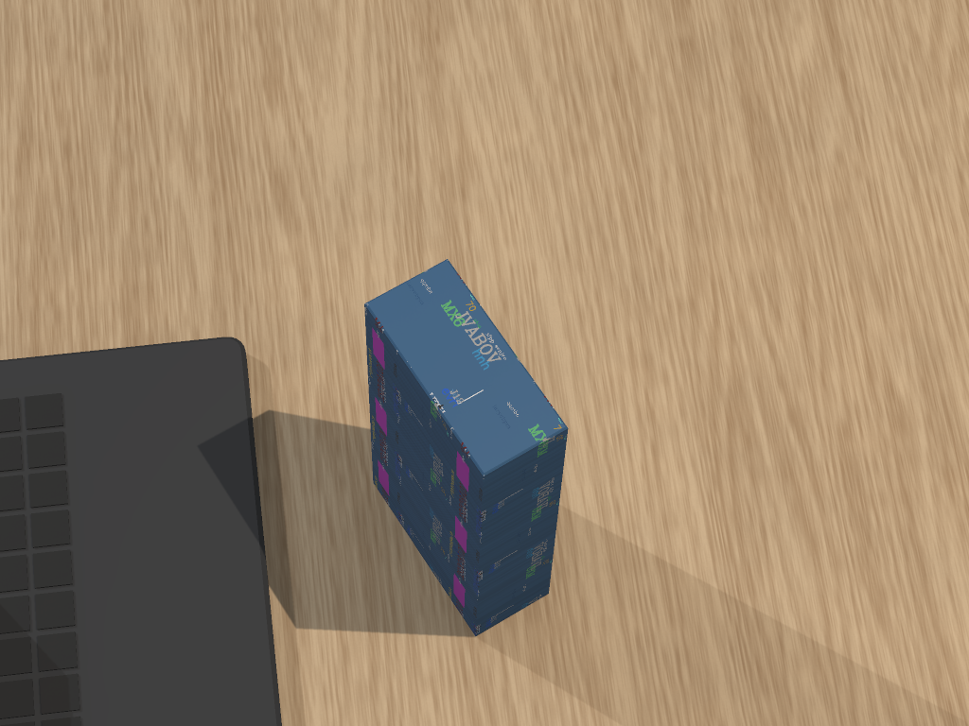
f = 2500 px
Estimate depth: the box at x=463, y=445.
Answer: 93.2 cm.
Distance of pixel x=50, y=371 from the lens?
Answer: 112.0 cm.
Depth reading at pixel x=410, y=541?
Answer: 109.9 cm.
